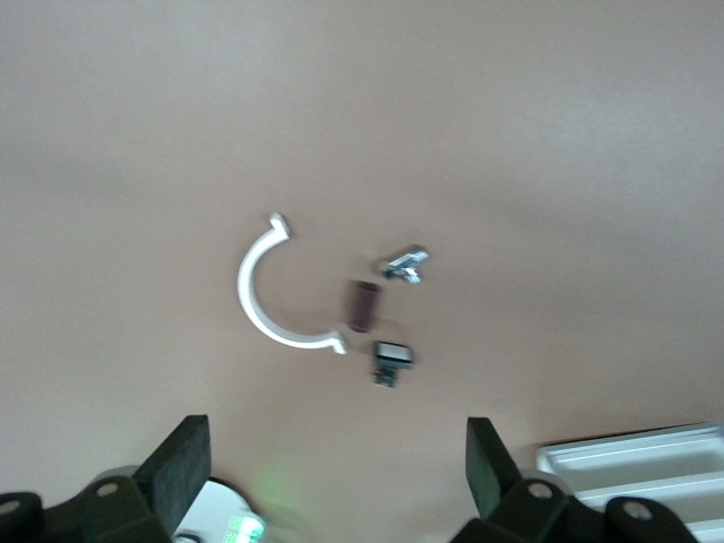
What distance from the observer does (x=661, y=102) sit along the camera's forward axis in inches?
19.65

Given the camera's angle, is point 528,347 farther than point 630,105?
Yes

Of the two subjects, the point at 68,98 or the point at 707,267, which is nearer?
the point at 68,98

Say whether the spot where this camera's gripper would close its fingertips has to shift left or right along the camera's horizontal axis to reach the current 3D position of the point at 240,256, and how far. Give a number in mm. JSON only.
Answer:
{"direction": "left", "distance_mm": 148}

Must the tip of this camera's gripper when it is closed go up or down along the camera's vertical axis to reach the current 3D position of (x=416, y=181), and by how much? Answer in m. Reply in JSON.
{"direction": "up", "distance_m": 0.176}

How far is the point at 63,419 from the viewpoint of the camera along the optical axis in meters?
0.64

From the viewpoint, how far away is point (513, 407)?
2.131 ft

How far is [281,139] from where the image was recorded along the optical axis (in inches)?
19.88

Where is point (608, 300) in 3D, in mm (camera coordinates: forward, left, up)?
(589, -328, -32)

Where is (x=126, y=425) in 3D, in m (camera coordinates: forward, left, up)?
(0.644, 0.354, -0.221)

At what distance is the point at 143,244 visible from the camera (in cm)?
54.6

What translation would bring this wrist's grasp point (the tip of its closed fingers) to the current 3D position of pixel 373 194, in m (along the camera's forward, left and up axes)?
(0.366, -0.020, 0.162)

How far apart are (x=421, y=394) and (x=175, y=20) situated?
553 millimetres

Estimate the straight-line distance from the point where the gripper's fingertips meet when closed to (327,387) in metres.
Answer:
0.48

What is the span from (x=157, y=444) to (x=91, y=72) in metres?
0.51

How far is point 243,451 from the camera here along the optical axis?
0.67 m

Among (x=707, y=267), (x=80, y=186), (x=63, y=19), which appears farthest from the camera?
(x=707, y=267)

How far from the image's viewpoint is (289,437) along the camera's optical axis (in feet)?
2.16

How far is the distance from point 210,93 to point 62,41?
0.16 meters

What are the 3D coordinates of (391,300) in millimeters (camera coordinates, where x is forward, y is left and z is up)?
(582, -35, -32)

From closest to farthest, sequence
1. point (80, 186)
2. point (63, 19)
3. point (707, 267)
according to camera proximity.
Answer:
point (63, 19) < point (80, 186) < point (707, 267)

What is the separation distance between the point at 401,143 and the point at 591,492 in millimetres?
527

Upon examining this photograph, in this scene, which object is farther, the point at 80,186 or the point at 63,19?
the point at 80,186

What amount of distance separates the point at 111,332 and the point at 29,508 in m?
0.56

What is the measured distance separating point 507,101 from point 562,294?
0.26 metres

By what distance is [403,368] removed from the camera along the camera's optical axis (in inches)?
23.06

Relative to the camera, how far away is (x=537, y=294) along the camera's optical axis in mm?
583
